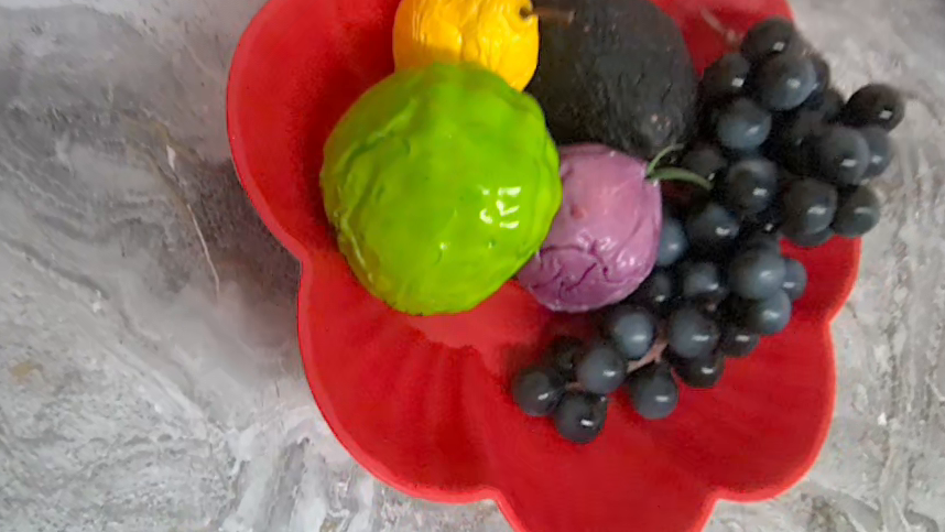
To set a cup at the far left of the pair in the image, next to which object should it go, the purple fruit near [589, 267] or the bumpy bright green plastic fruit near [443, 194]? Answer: the bumpy bright green plastic fruit
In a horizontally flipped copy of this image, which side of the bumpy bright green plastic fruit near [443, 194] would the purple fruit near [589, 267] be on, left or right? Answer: left
